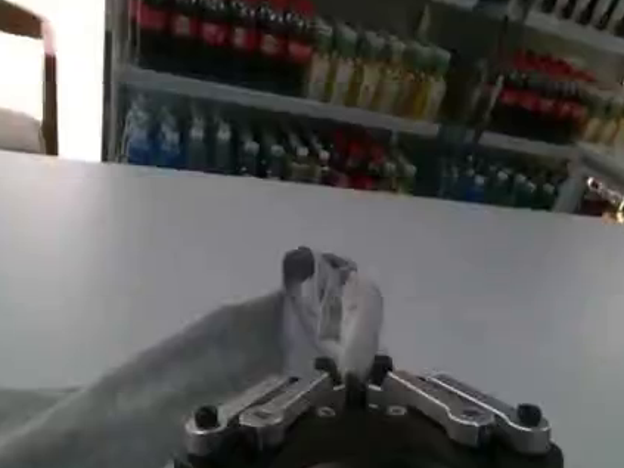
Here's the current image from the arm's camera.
Checking: how far is the point at column 130, row 467 from my camera right now? Maybe 0.23 m.
What's the distance to the point at column 31, row 67 from the camera position? The point at column 31, row 67 sits about 1.64 m away.
Do you think the point at column 74, row 210 or the point at column 404, row 169 is closer to the camera? The point at column 74, row 210.
Need depth of the point at column 372, row 9 from the camera. 1.59 m, roughly.
Which one is deeper in the image, the point at column 573, row 456 or the point at column 273, row 136? The point at column 273, row 136, by depth.
How far from the point at column 74, row 210 is the point at column 130, row 467? It's about 0.29 m.
Can you measure the point at column 404, row 169 to the point at column 573, row 456? That's roughly 1.24 m.
